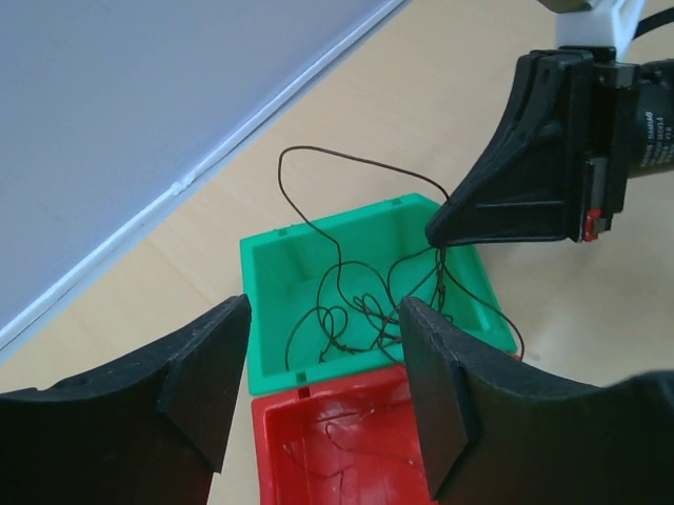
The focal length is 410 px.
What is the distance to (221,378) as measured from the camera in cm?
11.4

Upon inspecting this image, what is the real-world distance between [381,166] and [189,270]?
0.728 ft

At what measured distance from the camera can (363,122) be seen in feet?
1.51

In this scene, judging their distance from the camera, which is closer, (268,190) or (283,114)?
(268,190)

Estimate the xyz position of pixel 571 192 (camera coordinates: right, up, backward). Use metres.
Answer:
(0.130, 0.037, -0.231)

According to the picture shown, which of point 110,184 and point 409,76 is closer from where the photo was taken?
point 110,184

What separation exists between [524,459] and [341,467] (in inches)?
10.48

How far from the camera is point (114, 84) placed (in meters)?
0.37

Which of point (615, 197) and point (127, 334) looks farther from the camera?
point (127, 334)

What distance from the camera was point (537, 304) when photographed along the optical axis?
332 mm

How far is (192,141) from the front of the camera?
1.526ft

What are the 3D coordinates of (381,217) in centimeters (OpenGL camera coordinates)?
(3.3, 3.2, -32.3)

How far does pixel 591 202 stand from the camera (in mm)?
223

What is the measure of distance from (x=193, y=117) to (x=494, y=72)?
1.115 feet

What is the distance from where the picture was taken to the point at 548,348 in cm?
31.4

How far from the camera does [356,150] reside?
0.44 metres

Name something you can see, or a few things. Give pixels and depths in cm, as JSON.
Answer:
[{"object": "red bin", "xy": [316, 453], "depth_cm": 29.7}, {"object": "green bin", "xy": [263, 284], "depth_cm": 31.4}]

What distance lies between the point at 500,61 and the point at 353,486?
45.9cm
